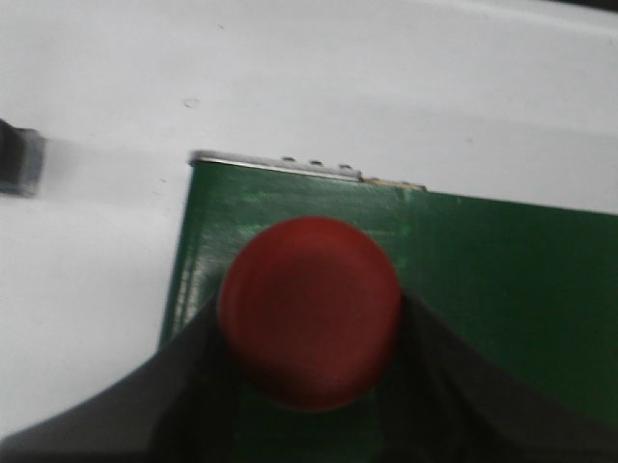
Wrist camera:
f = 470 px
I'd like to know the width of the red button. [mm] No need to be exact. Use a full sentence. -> Width-wise, the red button comes in at 37 mm.
